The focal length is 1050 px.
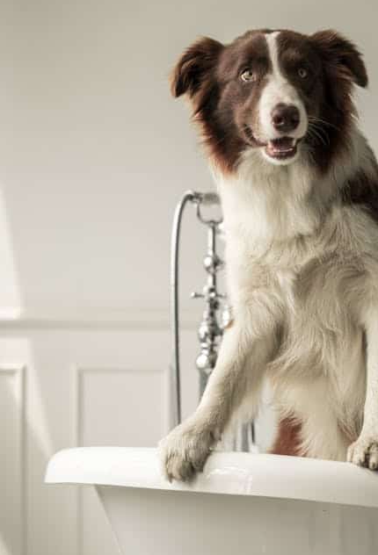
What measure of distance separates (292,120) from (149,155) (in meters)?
1.59

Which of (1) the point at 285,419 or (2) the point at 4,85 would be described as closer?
(1) the point at 285,419

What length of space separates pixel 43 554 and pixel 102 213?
1.02 meters

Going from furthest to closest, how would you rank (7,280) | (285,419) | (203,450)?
(7,280)
(285,419)
(203,450)

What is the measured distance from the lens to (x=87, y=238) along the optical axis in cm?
313

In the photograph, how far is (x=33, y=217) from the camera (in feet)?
10.3

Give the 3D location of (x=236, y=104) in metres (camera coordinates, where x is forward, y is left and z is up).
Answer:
(1.70, -0.08, 0.28)

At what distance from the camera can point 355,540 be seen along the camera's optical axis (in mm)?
1582

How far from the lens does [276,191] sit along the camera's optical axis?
1715 mm

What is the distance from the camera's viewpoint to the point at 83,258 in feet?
10.3

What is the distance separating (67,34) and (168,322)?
0.91 m

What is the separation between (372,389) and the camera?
1.66 metres

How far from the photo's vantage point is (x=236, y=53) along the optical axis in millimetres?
1698

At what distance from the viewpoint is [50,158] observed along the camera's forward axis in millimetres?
3129

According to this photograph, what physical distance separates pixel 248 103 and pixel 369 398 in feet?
1.67

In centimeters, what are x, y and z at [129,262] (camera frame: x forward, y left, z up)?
(314, 18, 5)

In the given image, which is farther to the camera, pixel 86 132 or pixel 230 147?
pixel 86 132

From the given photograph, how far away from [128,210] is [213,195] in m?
0.77

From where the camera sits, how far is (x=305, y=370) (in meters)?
1.80

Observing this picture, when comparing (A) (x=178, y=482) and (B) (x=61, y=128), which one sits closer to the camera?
(A) (x=178, y=482)

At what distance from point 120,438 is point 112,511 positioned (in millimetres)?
1346

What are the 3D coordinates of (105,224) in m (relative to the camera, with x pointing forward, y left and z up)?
(3.14, 0.25, 0.16)

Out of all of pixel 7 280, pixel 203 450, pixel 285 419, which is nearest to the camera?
pixel 203 450
